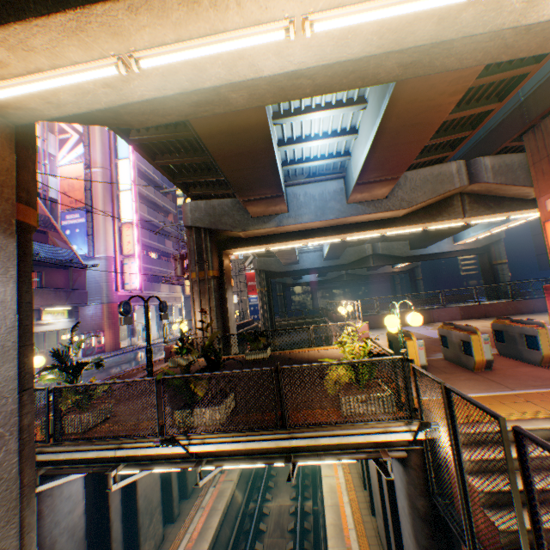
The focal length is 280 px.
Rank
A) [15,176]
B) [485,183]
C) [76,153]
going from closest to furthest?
[15,176] < [485,183] < [76,153]

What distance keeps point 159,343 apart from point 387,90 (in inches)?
1196

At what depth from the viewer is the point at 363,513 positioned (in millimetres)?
11102

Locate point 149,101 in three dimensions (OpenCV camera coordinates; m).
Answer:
(-2.53, -3.50, 5.56)

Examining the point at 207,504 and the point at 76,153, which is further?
the point at 76,153

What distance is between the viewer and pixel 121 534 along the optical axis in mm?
8727

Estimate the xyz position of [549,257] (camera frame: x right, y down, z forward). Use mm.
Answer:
(11568, -742, 11586)

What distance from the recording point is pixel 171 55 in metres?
3.87

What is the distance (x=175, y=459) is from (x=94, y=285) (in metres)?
25.5

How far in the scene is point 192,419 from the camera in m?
5.95

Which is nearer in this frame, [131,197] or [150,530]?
[150,530]

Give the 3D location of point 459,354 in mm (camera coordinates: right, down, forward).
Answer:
(5630, 2428, 8398)

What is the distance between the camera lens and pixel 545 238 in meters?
11.7

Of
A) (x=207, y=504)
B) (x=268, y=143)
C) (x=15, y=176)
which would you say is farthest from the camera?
(x=207, y=504)

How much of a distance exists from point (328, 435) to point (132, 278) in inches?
1067

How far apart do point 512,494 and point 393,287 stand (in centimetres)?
7976

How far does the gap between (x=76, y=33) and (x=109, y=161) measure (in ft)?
97.6

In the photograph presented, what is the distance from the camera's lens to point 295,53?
4.14m

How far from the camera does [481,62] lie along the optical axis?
5.49m

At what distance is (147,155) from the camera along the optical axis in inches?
449

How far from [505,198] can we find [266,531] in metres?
21.1

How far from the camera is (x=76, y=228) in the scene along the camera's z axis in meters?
25.9

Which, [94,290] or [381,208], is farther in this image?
[94,290]
